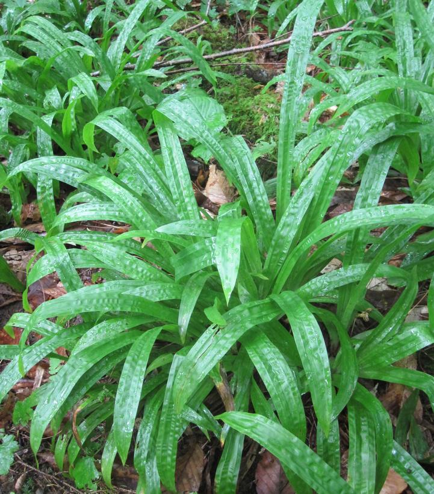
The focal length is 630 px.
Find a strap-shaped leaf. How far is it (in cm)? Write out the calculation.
Location: (306, 351)
Endpoints: (292, 292), (328, 432)
Size in the image = √((328 − 292)² + (432 − 292)²) = 145 px
True size ≈ 13.4 cm
Depth = focal length × true size ÷ size in the image = 630 × 13.4 ÷ 145 = 58.2 cm
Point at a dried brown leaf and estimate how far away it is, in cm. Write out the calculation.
Location: (190, 469)
Endpoints: (185, 491), (196, 442)
Size in the image = √((196 − 185)² + (491 − 442)²) = 50 px
True size ≈ 5.4 cm
Depth = focal length × true size ÷ size in the image = 630 × 5.4 ÷ 50 = 68.0 cm
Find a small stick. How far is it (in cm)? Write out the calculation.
Location: (238, 50)
Endpoints: (92, 75), (352, 28)
Size in the image = √((352 − 92)² + (75 − 28)²) = 264 px
True size ≈ 40.5 cm
Depth = focal length × true size ÷ size in the image = 630 × 40.5 ÷ 264 = 96.6 cm
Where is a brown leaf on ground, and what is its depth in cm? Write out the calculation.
Location: (401, 392)
Endpoints: (393, 421), (407, 357)
Size in the image = √((407 − 393)² + (421 − 357)²) = 66 px
True size ≈ 7.1 cm
Depth = focal length × true size ÷ size in the image = 630 × 7.1 ÷ 66 = 67.8 cm
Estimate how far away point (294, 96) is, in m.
0.679
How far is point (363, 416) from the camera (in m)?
0.614
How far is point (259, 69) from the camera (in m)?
1.069
